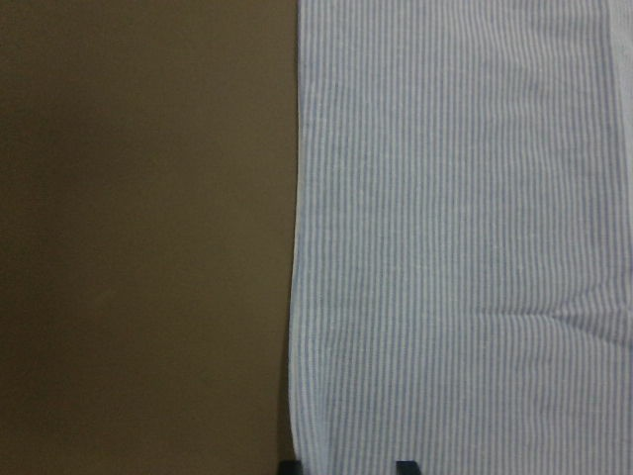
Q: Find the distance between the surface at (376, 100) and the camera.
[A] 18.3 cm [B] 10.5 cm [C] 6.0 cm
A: A
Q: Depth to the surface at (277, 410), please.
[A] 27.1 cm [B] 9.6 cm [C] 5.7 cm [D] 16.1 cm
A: D
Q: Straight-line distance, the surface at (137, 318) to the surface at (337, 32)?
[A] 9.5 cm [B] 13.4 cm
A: B
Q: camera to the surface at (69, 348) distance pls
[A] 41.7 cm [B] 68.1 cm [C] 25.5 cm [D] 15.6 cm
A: D
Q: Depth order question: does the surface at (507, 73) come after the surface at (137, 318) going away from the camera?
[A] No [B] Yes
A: B
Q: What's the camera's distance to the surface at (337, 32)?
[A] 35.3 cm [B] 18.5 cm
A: B
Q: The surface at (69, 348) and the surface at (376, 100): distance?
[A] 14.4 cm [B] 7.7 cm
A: A
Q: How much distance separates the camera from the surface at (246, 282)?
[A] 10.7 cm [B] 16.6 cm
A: B
